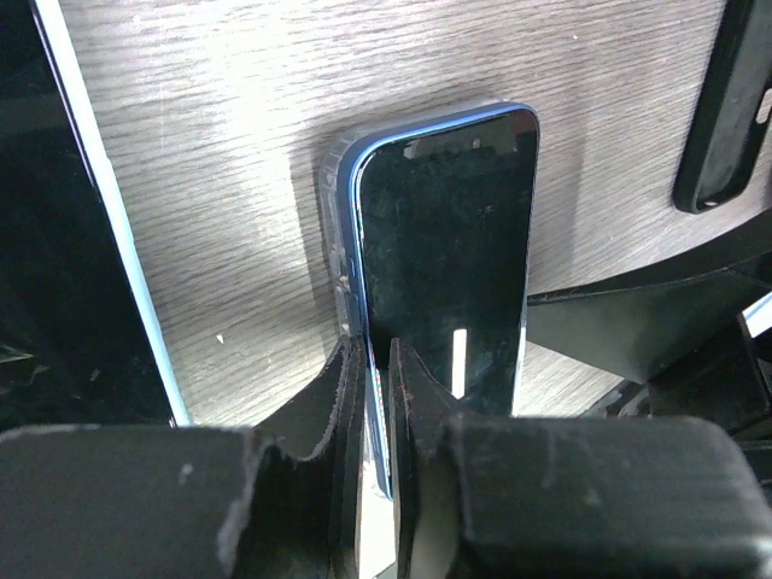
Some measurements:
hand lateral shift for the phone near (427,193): right 0.6 in
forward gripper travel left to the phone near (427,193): 0.9 in
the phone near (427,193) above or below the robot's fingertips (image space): above
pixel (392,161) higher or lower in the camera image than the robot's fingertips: higher
